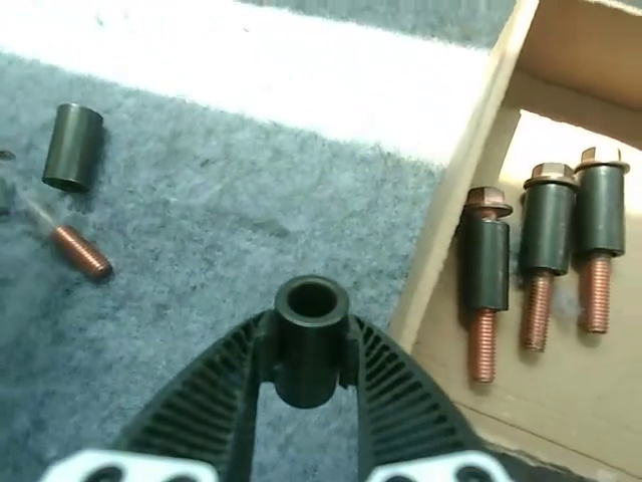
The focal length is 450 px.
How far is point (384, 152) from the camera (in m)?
0.202
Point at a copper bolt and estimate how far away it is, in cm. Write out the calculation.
Location: (85, 256)
Endpoints: (57, 228), (106, 277)
Apparent span = √((106 - 57)² + (277 - 228)²) = 69 px
Real span ≈ 2.8 cm
Depth = focal length × real span / apparent span = 450 × 2.8 / 69 = 18.3 cm
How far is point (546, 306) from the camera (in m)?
0.176
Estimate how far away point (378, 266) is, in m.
0.191
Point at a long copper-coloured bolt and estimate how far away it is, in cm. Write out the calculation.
Location: (600, 171)
Endpoints: (602, 148), (602, 333)
Apparent span = 333 - 148 = 185 px
Real span ≈ 7.4 cm
Depth = focal length × real span / apparent span = 450 × 7.4 / 185 = 18.0 cm
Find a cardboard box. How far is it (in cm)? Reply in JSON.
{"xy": [563, 94], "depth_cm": 20.6}
